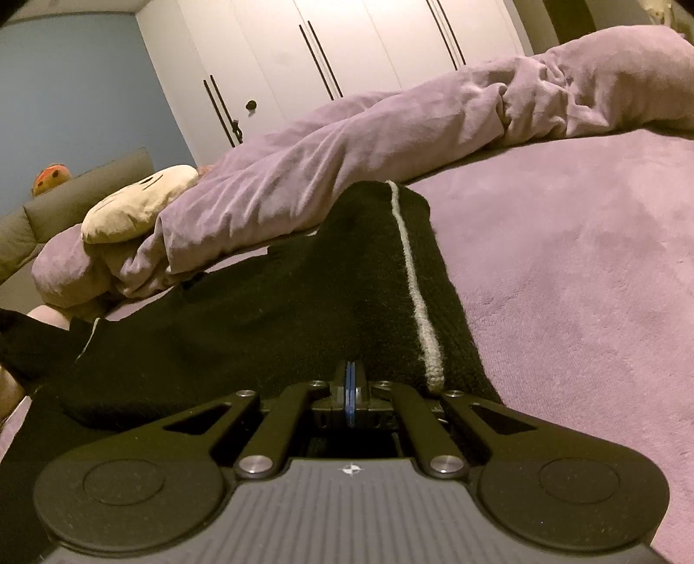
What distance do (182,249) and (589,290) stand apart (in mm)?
571

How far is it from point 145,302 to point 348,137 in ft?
1.58

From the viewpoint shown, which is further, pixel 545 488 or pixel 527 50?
pixel 527 50

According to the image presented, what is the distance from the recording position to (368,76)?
5.555ft

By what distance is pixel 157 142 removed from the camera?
1877mm

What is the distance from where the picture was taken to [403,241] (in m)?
0.18

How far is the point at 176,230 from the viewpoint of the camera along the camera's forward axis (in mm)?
505

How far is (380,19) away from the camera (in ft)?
4.75

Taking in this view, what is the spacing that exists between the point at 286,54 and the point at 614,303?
2.28 m

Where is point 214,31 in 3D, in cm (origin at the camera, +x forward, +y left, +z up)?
(158.4, 100.0, 187.9)

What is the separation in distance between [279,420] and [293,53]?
2.29 metres

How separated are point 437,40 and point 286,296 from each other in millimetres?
2037

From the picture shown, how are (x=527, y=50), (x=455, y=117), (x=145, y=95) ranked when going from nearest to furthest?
(x=455, y=117), (x=527, y=50), (x=145, y=95)

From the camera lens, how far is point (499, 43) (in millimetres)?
1371

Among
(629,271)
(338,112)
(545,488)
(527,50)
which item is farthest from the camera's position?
(527,50)

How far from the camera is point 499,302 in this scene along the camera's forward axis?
0.16 meters

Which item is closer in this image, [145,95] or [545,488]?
[545,488]

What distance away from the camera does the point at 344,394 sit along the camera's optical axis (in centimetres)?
9.9

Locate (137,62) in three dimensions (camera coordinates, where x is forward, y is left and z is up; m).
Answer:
(1.600, 1.702, 1.806)

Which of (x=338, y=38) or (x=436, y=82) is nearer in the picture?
(x=436, y=82)

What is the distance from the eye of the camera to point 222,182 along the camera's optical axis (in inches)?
21.08

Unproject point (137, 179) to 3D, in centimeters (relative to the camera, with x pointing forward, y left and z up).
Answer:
(142.7, 120.7, 62.9)

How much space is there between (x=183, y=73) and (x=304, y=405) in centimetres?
275.5
